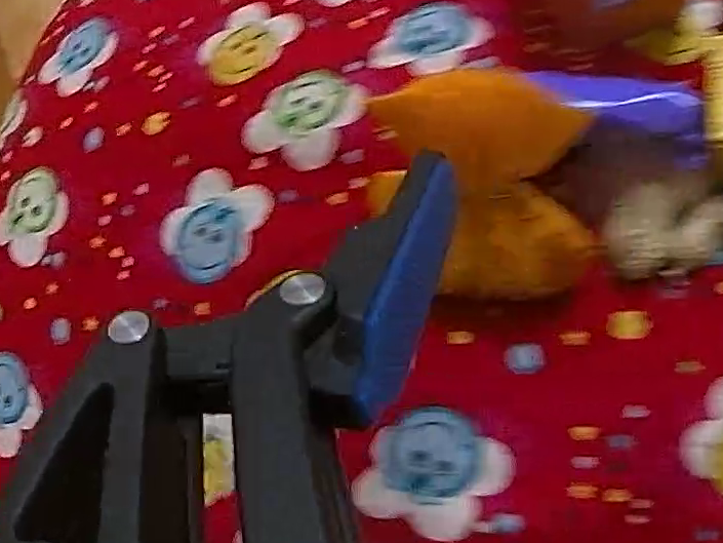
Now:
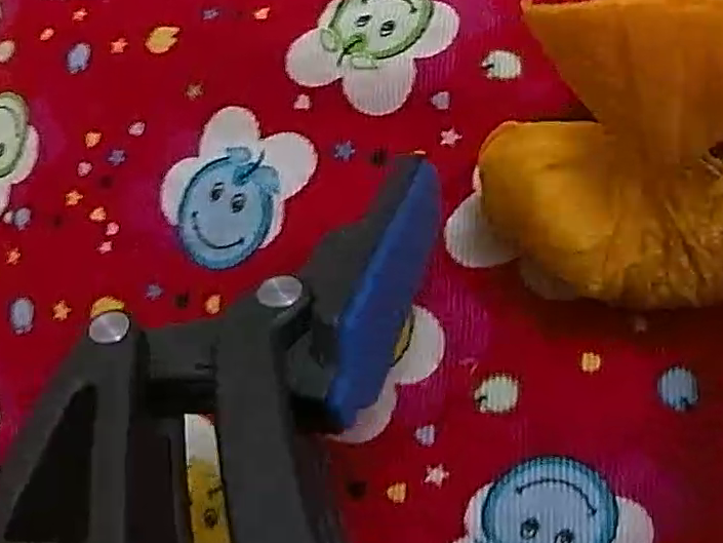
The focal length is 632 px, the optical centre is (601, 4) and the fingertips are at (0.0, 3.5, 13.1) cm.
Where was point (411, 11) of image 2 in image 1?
[333, 93]
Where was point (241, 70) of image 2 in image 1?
[213, 143]
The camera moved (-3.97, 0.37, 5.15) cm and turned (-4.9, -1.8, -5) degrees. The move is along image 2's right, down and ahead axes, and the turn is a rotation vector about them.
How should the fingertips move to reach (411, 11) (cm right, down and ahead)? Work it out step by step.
Match in image 1: (333, 93)
Lens distortion: too large to triangulate
Depth ≈ 15.5 cm
Right of the camera = (x − centre x) × depth ÷ focal length = (411 − 601) × 15.5 ÷ 632 = -4.7 cm
Down from the camera = (y − centre y) × depth ÷ focal length = (11 − 4) × 15.5 ÷ 632 = 0.2 cm
Offset = (right, down, depth) − fingertips = (-4.7, 0.2, 15.5) − (0.0, 3.5, 13.1) = (-4.7, -3.3, 2.4) cm
Between the fingers? no
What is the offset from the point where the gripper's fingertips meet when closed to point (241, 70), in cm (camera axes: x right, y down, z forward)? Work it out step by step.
Match in image 1: (213, 143)
Lens distortion: too large to triangulate
Depth ≈ 14.0 cm
Right of the camera ≈ -9.1 cm
Down from the camera ≈ 1.6 cm
Offset = (right, down, depth) − fingertips = (-9.1, 1.6, 14.0) − (0.0, 3.5, 13.1) = (-9.1, -1.9, 0.9) cm
Between the fingers? no
